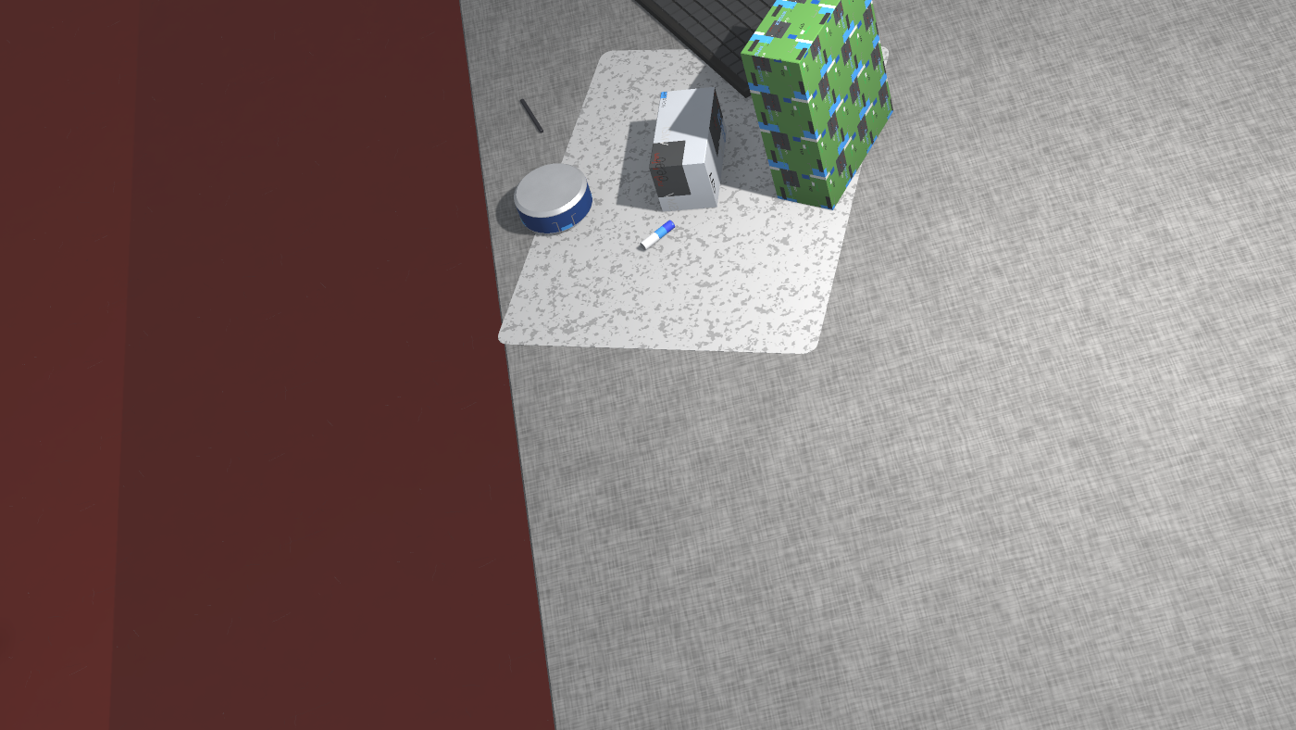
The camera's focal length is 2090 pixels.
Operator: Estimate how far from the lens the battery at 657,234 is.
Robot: ~2.30 m.
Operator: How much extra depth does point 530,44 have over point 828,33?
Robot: ~0.42 m.
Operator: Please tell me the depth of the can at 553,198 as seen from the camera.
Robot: ~2.34 m.
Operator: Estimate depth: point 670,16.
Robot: ~2.54 m.
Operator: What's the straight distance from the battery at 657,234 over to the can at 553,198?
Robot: ~0.13 m.
